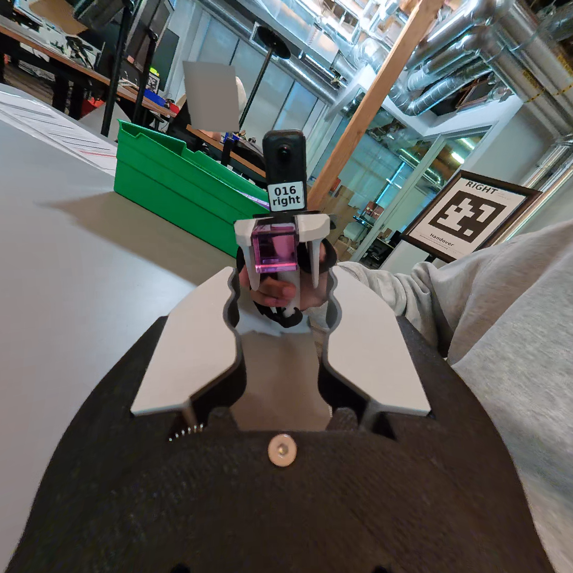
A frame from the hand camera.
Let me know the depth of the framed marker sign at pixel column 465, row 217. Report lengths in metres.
0.796 metres

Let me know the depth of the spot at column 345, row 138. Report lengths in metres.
2.582 metres

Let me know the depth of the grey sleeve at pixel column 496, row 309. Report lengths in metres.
0.286 metres

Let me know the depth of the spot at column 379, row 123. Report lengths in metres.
4.958 metres

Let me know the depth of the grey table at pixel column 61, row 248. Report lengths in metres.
0.227 metres

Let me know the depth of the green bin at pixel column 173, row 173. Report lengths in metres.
0.358 metres

